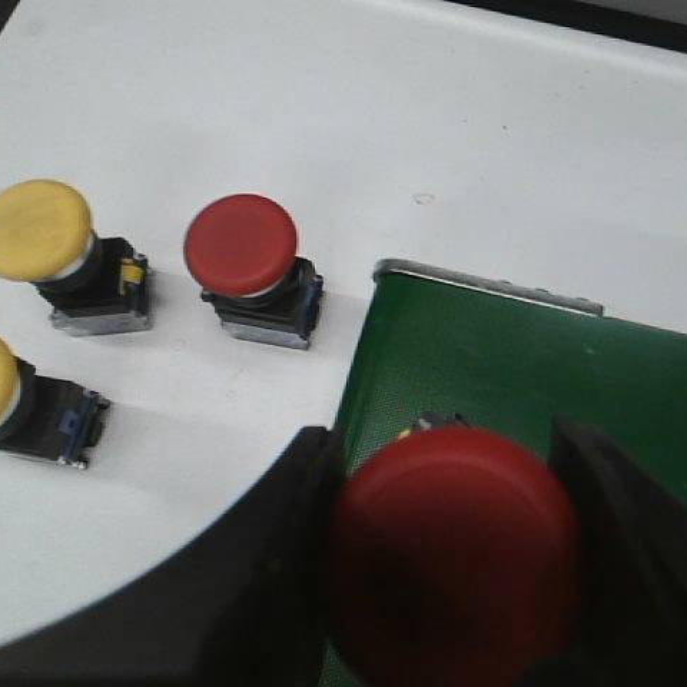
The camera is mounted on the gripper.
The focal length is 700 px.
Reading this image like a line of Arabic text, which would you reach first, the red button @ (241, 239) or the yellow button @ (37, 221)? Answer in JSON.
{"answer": "the red button"}

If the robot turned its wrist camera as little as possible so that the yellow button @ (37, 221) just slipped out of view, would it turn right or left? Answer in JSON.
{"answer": "right"}

